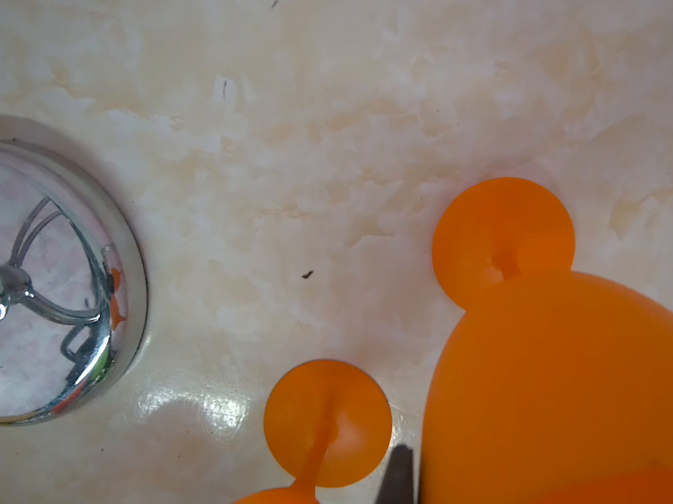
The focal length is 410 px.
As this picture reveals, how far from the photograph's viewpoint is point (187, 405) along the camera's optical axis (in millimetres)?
267

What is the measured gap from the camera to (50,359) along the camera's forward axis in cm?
25.5

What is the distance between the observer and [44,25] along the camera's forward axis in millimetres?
242

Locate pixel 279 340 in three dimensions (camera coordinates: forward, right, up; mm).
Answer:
(248, -30, -47)

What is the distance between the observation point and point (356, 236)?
22.8 centimetres

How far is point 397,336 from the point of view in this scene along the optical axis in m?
0.234

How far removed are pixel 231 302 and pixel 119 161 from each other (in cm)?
9.2

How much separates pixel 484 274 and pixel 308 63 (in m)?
0.140

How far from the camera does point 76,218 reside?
238mm

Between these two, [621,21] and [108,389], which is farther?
[108,389]

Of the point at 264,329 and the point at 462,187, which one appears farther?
the point at 264,329

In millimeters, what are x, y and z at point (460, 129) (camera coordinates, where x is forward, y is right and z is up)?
(207, 67, 61)

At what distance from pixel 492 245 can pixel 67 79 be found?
0.240 m

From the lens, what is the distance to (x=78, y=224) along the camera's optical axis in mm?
238

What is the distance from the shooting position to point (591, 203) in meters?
0.199

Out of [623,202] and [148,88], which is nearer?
[623,202]

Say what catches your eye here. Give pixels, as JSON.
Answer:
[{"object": "orange wine glass", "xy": [659, 406]}]

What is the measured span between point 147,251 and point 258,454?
128 millimetres
